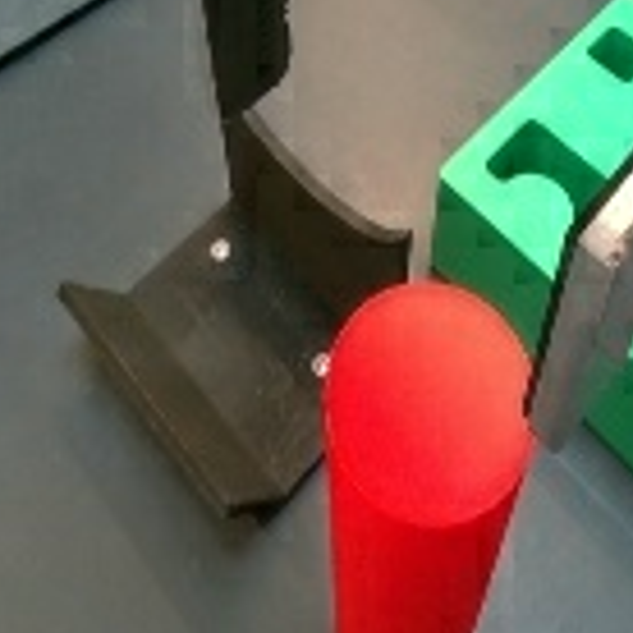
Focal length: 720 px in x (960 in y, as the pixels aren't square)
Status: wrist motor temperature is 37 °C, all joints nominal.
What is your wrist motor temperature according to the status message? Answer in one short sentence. My wrist motor temperature is 37 °C.
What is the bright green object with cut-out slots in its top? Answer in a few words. A green slotted block
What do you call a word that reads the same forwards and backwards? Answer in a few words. A palindrome
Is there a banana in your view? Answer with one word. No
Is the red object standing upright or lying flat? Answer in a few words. Standing upright
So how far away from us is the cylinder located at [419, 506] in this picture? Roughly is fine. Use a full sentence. As far as I can tell, the cylinder located at [419, 506] is 6 in from the camera.
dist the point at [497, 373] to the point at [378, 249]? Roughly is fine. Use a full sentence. Between the point at [497, 373] and the point at [378, 249], the distance is 6 in.
